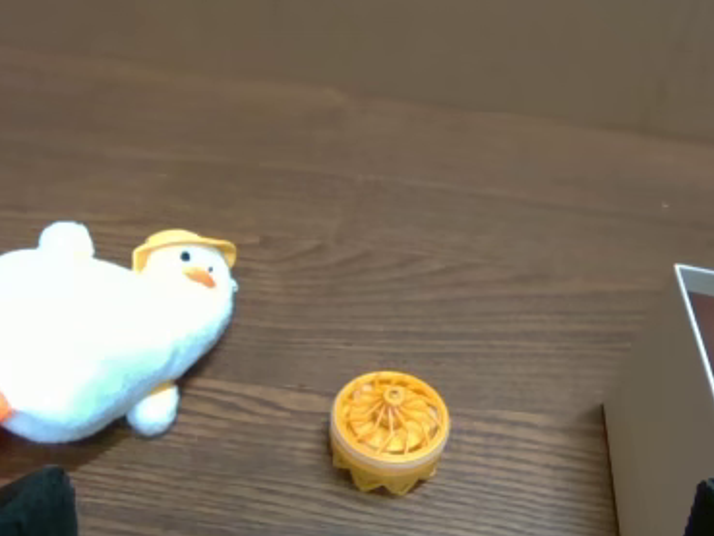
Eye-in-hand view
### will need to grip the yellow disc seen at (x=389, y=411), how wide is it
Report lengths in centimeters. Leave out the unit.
4.8

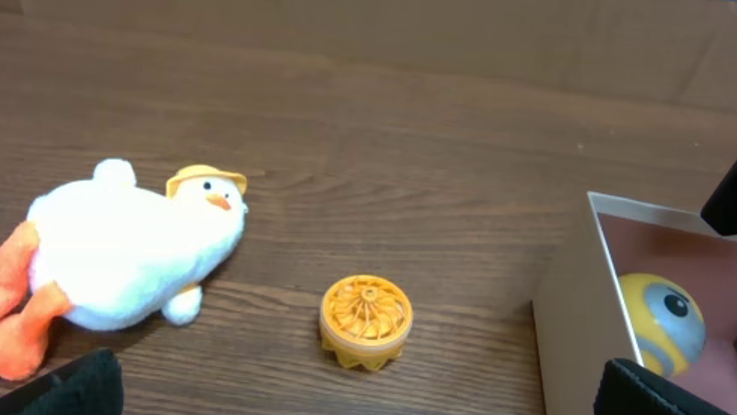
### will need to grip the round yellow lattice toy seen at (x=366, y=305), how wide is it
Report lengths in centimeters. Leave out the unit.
4.9

